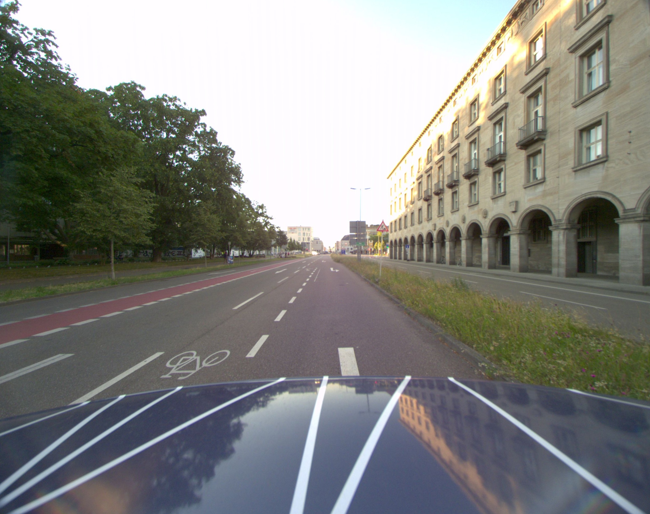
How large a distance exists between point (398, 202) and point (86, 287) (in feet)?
164

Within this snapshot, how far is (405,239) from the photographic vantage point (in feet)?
156

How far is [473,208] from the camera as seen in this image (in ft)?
80.3

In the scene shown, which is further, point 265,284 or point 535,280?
point 535,280

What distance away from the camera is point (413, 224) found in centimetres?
4196

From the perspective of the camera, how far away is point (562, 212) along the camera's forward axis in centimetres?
1518

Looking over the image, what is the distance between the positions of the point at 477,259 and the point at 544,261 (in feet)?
30.5

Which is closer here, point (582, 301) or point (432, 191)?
point (582, 301)

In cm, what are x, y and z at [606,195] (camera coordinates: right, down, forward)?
(1479, -323, 1270)

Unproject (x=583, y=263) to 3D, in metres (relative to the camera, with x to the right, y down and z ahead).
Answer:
(18.81, 0.47, 17.64)

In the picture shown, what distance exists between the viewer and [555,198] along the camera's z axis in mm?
15625

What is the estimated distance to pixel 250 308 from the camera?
761 cm

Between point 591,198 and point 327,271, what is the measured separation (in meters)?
16.7

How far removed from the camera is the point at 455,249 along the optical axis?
96.7 feet

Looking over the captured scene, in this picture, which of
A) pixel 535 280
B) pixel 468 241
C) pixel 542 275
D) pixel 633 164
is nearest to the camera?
pixel 633 164

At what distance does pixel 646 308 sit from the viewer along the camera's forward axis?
26.1 feet

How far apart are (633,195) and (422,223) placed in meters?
26.8

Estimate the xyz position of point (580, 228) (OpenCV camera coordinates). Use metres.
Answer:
(18.54, -2.07, 17.57)

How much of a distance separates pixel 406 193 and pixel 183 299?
4518 cm

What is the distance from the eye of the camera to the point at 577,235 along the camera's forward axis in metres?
15.0

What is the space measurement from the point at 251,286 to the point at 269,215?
49958 millimetres

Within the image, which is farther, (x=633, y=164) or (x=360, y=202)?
(x=360, y=202)

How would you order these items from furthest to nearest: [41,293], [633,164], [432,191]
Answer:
[432,191], [633,164], [41,293]
